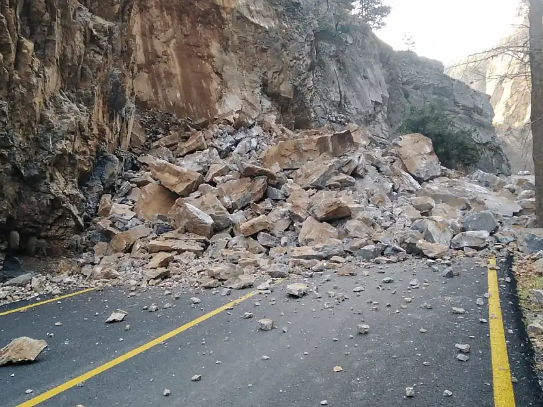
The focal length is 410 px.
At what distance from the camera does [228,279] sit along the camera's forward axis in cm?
723

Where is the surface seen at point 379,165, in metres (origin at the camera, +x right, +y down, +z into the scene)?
(3.81, -1.33, 14.74)

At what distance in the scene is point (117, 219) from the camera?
447 inches

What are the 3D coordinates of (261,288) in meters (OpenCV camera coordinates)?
(-0.16, 1.35, 6.60)

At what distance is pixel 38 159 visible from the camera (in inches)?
358

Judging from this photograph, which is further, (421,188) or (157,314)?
(421,188)

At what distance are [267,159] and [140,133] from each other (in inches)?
242

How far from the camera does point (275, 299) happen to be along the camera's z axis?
5951mm

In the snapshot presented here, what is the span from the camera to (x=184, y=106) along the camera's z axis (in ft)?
61.7

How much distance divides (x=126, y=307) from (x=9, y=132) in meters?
4.90

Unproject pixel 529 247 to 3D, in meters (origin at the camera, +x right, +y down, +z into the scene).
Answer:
(5.18, 0.88, 8.50)

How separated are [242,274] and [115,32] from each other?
9.49 m

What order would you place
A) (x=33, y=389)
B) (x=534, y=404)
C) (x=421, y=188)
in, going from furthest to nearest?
(x=421, y=188) > (x=33, y=389) > (x=534, y=404)

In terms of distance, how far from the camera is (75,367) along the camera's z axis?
3.87 meters

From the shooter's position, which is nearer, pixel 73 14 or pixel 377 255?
pixel 377 255

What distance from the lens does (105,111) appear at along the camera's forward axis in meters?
12.6

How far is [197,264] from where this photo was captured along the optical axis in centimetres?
850

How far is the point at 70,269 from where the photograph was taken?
8917mm

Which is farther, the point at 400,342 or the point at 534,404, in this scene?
the point at 400,342

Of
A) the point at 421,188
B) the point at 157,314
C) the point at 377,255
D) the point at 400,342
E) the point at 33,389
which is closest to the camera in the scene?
the point at 33,389

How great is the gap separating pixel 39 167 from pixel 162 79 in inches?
419

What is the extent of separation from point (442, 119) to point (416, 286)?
18.6 metres

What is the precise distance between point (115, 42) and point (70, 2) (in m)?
2.70
